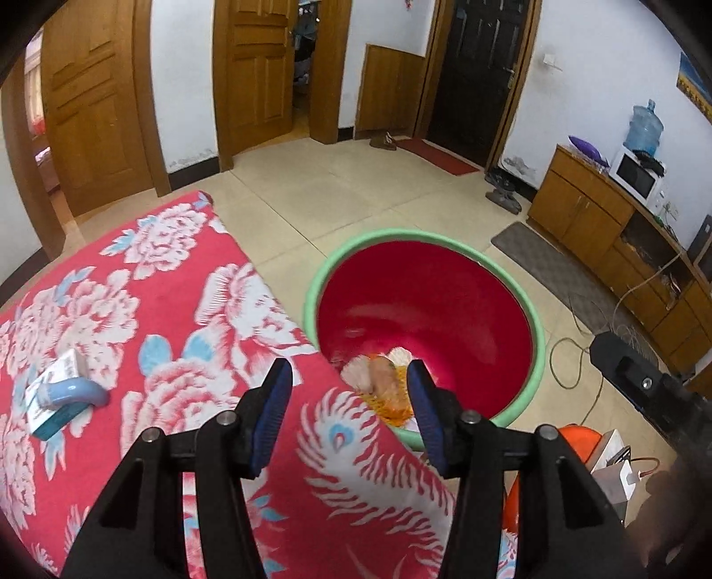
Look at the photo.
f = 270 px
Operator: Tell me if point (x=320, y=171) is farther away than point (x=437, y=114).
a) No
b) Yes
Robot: a
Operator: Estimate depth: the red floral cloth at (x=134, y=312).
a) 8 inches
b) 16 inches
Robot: a
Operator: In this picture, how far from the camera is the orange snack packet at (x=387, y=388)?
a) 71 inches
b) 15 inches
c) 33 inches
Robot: b
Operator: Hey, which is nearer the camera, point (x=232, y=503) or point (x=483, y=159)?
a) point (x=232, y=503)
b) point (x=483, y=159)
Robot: a
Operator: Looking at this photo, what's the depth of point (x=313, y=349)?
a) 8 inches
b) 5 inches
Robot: a
